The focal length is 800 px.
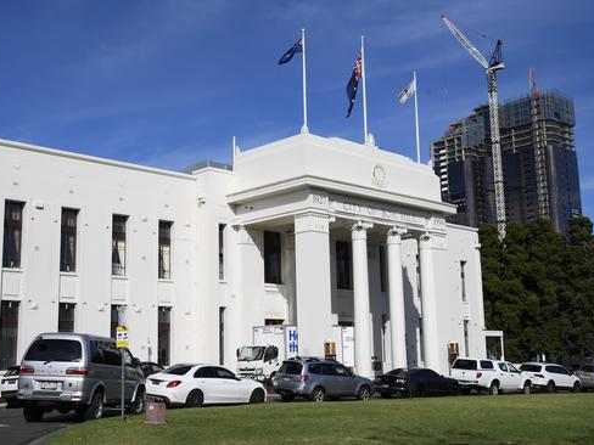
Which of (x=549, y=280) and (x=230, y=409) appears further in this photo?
(x=549, y=280)

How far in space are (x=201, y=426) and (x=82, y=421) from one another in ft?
15.4

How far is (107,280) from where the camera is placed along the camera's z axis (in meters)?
37.0

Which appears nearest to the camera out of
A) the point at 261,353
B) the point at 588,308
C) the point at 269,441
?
the point at 269,441

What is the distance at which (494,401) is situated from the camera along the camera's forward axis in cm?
2768

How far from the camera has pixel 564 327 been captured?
59.1m

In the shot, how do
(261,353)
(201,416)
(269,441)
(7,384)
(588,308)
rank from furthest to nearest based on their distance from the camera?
1. (588,308)
2. (261,353)
3. (7,384)
4. (201,416)
5. (269,441)

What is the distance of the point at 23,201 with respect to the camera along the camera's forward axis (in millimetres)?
34535

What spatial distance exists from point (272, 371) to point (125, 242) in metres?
9.32

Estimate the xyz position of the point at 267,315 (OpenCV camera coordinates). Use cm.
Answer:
(-160, 499, 4279)

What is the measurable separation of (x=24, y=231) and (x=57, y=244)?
1.61 metres

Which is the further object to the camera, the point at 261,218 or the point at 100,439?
the point at 261,218

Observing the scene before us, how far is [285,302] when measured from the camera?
43965 millimetres

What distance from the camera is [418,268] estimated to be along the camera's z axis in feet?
171

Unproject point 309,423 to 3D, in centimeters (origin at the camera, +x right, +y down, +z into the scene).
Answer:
(28, 450, 1787)

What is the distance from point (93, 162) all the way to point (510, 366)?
72.2 ft

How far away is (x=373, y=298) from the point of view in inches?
1920

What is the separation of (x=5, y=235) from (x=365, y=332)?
59.7ft

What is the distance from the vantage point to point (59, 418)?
2145 centimetres

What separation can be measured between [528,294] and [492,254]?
4.47m

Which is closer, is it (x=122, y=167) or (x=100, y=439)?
(x=100, y=439)

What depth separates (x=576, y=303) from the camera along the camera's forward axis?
59486 millimetres

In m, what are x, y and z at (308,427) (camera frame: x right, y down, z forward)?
(0.25, 4.37, 17.02)
